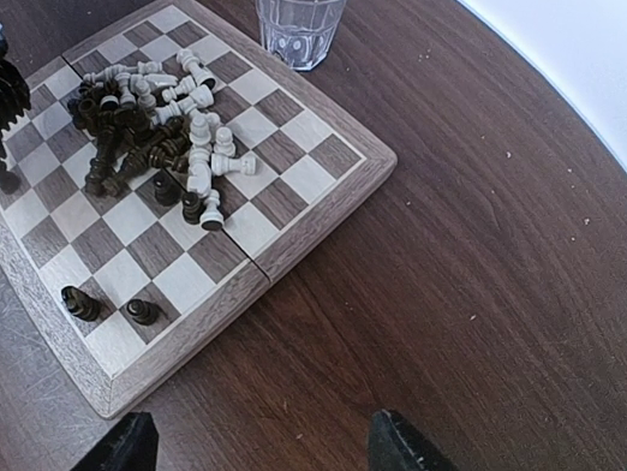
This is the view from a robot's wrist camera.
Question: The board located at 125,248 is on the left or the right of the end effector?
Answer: Left.

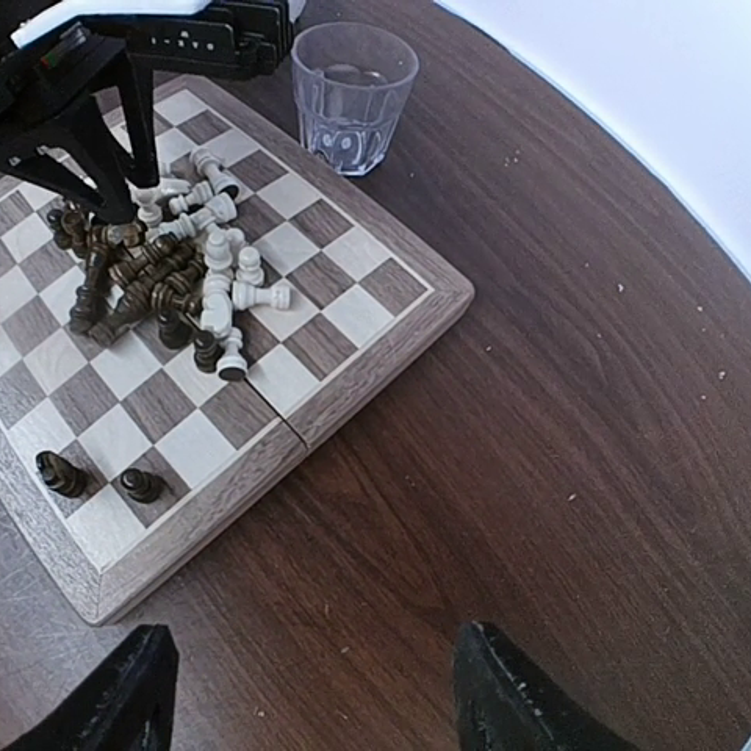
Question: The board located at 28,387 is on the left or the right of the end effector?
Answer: Left.

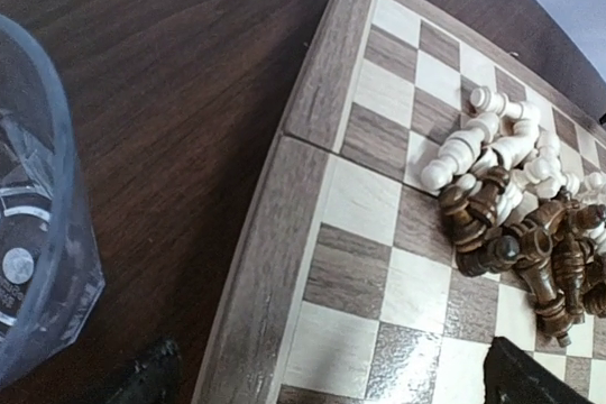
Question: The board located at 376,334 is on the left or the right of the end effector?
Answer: Right.

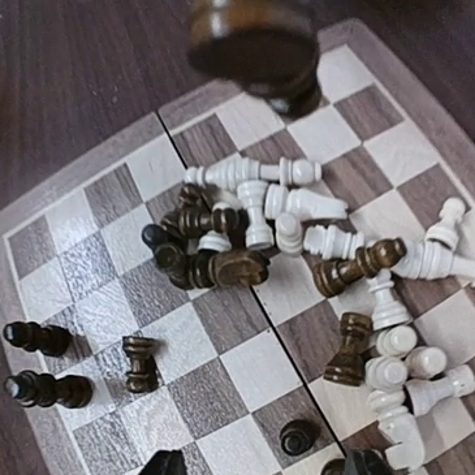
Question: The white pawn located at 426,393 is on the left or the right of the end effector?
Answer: Right.

